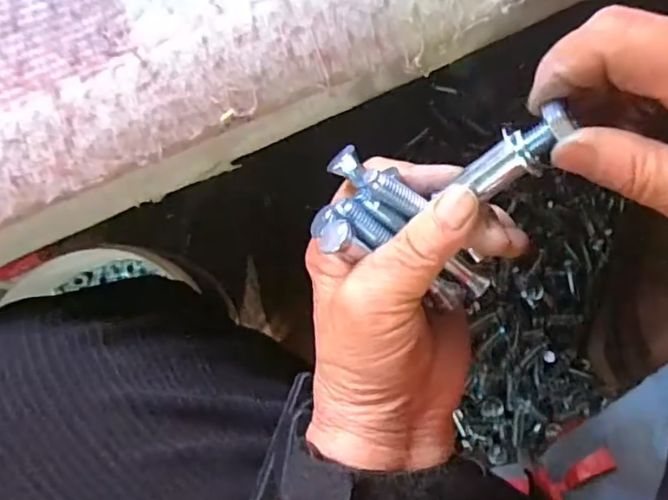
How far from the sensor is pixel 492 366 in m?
0.629

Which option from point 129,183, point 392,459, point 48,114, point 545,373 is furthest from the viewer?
point 545,373

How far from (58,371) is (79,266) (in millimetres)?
301

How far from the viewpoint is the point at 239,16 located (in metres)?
0.249

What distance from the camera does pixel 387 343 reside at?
209 mm

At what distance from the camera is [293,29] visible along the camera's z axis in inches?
9.72

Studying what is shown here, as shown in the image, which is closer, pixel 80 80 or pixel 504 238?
pixel 504 238

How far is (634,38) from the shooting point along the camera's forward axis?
6.22 inches

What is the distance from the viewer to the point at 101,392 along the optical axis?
1.239ft

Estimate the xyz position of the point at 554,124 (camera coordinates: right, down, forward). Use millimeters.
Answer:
(73, -42, 185)

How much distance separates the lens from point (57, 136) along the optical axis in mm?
249

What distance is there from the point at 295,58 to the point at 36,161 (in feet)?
0.370

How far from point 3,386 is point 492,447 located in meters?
0.506

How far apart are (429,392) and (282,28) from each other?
0.163 meters

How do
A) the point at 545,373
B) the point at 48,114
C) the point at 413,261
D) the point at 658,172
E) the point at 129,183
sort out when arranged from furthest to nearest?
1. the point at 545,373
2. the point at 129,183
3. the point at 48,114
4. the point at 413,261
5. the point at 658,172

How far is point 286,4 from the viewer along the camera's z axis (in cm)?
24.8

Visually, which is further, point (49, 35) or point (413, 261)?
point (49, 35)

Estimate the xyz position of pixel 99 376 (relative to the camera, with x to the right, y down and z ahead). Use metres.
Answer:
(-0.141, 0.076, 0.380)

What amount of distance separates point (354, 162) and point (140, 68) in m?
0.099

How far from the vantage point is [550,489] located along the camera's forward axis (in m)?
0.386

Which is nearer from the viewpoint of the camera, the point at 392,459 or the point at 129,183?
the point at 392,459

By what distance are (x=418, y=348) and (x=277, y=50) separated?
5.36 inches

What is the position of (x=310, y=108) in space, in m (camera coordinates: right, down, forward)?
(-0.010, -0.067, 0.275)
